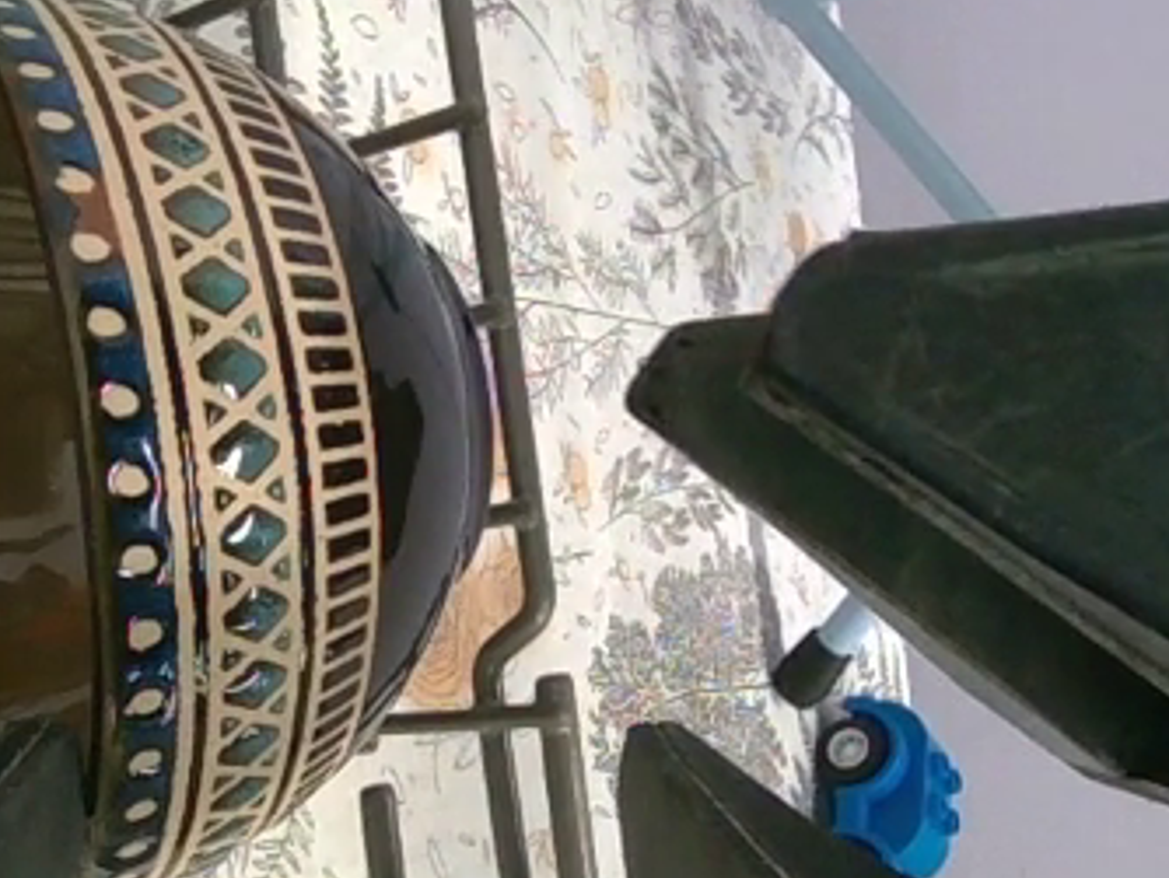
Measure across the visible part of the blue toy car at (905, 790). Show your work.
Actual span ≈ 5.7 cm
Edge pixels: (821, 739), (958, 823)
Span in pixels = sqrt((958 - 821)^2 + (823 - 739)^2) = 161 px
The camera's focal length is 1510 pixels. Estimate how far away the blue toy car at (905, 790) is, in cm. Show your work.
Depth = focal length * actual span / span in pixels = 1510 * 5.7 / 161 = 53.5 cm
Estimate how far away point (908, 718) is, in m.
0.554
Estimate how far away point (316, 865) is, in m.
0.316
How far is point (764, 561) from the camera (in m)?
0.536
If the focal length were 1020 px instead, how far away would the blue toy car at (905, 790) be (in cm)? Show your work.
Depth = focal length * actual span / span in pixels = 1020 * 5.7 / 161 = 36.1 cm
